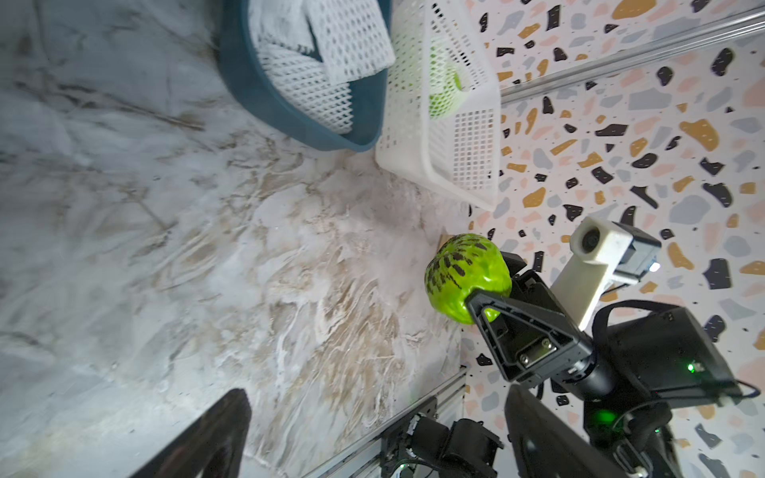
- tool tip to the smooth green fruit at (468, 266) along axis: 11.8 centimeters
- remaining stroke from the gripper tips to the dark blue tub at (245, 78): 17.6 centimeters
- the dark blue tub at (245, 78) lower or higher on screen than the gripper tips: higher
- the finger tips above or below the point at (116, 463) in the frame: above
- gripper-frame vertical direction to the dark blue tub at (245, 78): up
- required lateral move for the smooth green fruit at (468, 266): right
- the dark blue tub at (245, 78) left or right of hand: left
